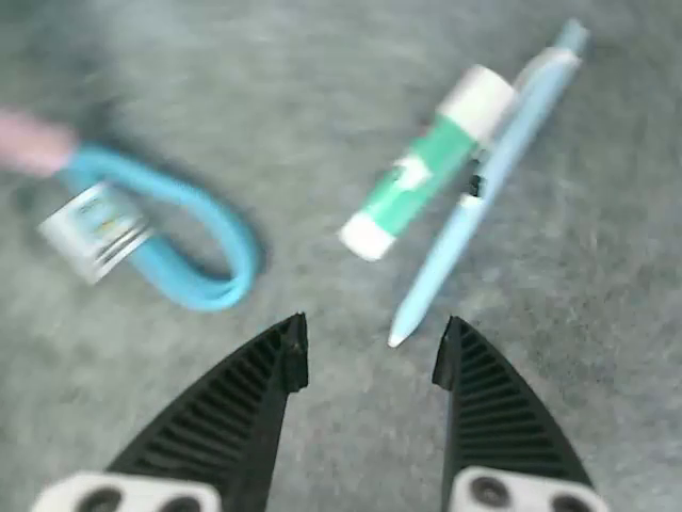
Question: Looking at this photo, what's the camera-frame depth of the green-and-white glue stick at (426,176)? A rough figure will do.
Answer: 8 inches

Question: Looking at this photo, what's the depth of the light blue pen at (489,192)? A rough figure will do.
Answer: 8 inches

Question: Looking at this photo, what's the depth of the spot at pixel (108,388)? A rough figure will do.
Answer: 9 inches

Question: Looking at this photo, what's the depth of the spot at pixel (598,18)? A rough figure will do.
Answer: 8 inches

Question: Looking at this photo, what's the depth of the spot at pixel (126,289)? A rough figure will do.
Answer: 9 inches

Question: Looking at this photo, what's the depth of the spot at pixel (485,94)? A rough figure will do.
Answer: 8 inches

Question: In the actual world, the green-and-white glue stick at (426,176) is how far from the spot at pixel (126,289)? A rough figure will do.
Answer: 6 inches

